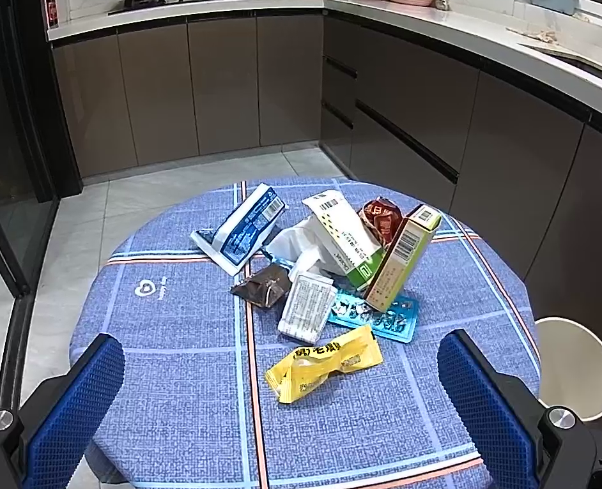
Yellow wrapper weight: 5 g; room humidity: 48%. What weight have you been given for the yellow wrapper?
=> 5 g
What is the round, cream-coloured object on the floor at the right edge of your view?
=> It looks like a bin or bucket.
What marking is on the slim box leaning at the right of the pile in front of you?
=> A barcode
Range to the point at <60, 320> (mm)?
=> Somewhere near 1107 millimetres.
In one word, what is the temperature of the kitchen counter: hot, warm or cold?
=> Unknown
